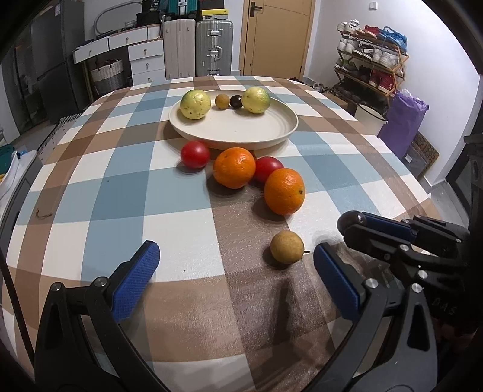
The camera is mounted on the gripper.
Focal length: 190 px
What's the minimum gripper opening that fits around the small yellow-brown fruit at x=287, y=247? approximately 1.0 in
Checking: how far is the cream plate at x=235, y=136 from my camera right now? approximately 10.0 in
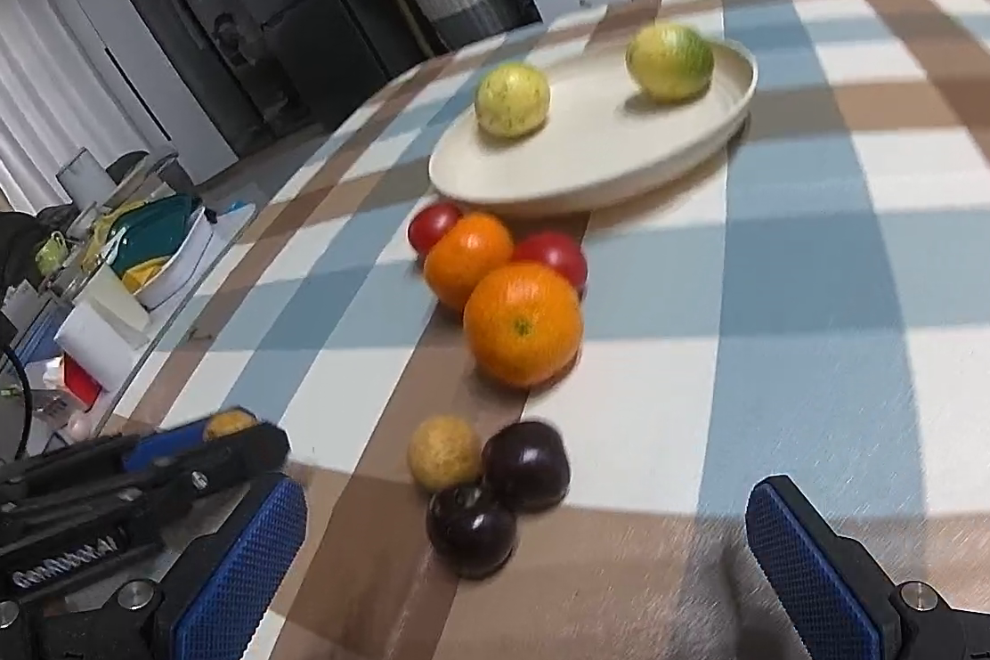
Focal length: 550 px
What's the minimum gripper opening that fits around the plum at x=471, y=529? approximately 1.1 in
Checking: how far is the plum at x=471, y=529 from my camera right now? approximately 5.5 in
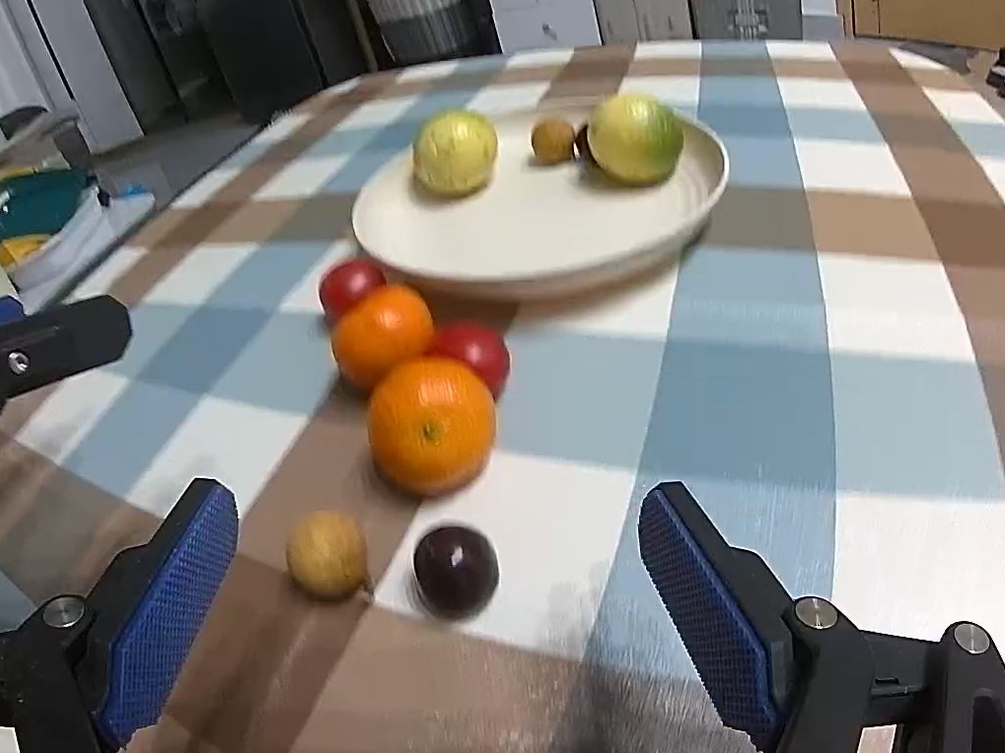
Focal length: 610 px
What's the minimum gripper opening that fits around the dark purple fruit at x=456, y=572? approximately 0.9 in
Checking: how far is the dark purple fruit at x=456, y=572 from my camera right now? approximately 6.0 in
